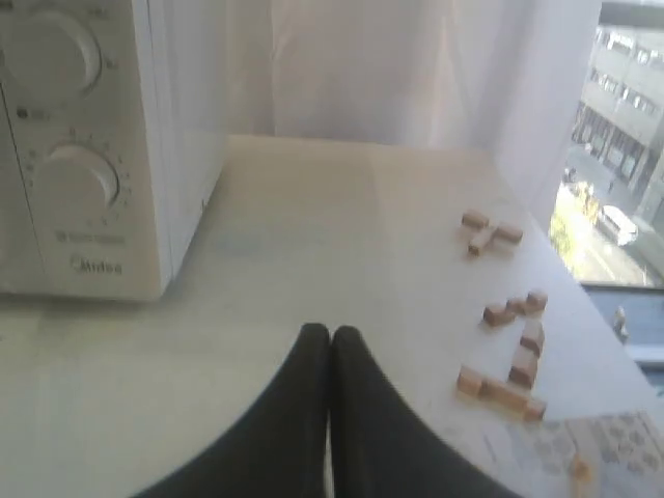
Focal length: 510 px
What depth does the camera see the printed sheet at column 591, row 447 at? Answer in centimeters. Format: JSON
Answer:
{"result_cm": 31.7}
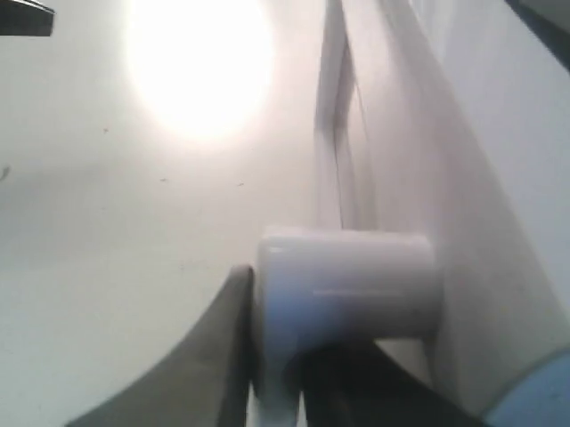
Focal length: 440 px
What depth does the camera see the surface at column 308, row 275 at? Answer in centimeters. Format: JSON
Answer:
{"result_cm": 8.1}
